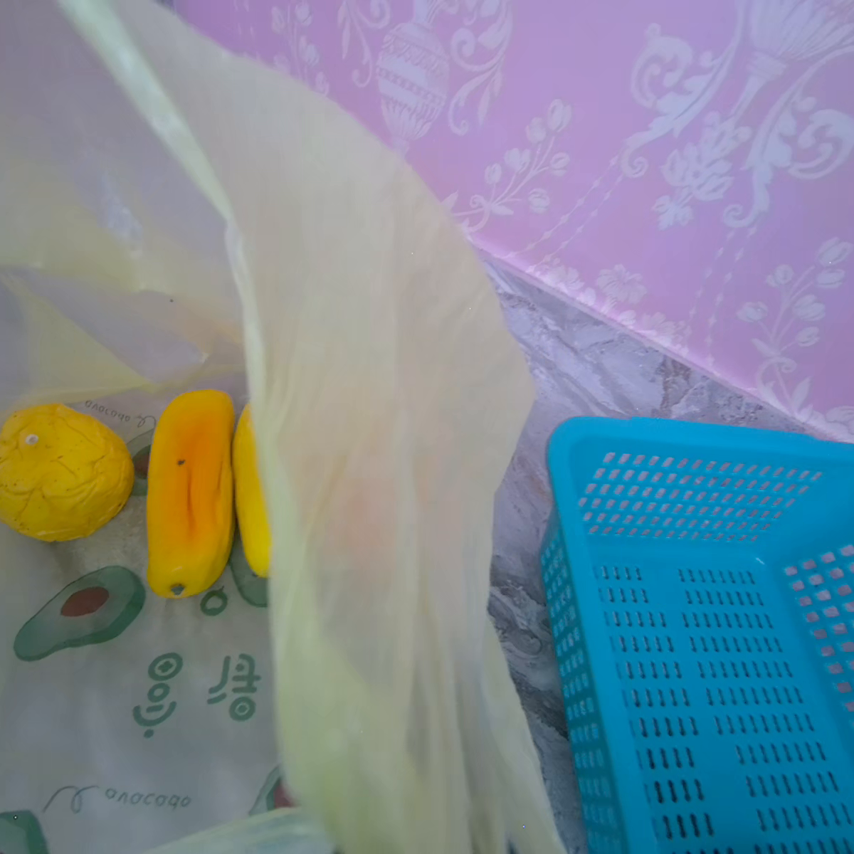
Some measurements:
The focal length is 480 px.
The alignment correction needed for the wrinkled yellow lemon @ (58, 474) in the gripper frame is 18.9 cm to the left and 5.3 cm down.
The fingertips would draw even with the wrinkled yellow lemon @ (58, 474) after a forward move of 15.5 cm.
